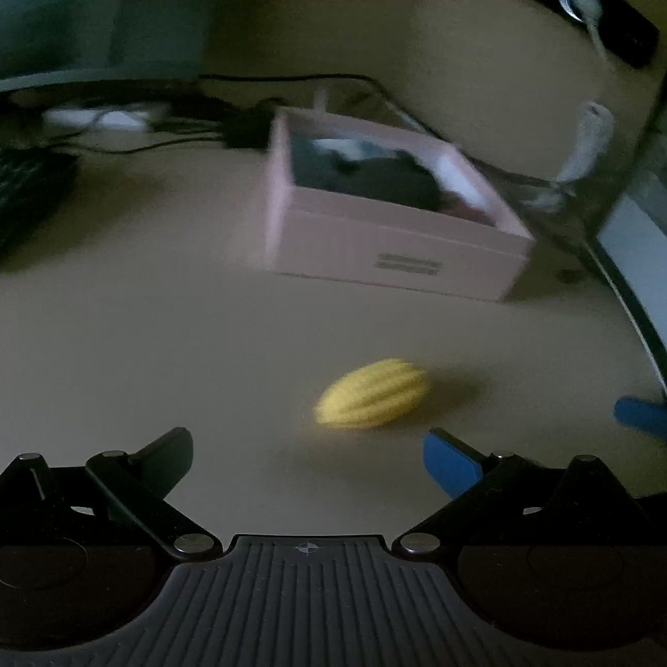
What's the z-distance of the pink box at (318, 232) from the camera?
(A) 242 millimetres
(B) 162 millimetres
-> A
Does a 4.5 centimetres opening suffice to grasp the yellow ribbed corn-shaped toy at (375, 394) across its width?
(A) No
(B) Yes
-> B
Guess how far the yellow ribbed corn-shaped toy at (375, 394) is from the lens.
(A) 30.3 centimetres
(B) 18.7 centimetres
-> B
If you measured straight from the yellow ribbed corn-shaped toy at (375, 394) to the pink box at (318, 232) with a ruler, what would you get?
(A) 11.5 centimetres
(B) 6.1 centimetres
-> A
